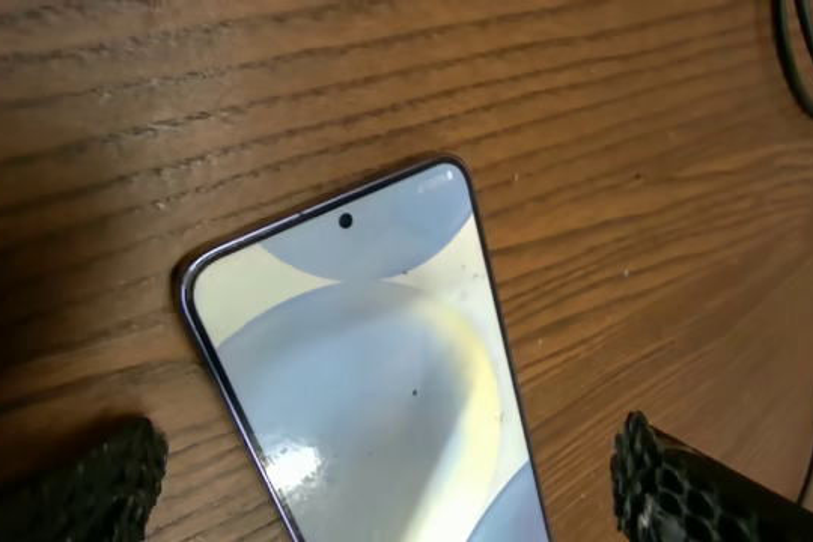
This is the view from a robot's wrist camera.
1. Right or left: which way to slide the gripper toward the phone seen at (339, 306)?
left
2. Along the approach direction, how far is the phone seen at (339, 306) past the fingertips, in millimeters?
about 30 millimeters
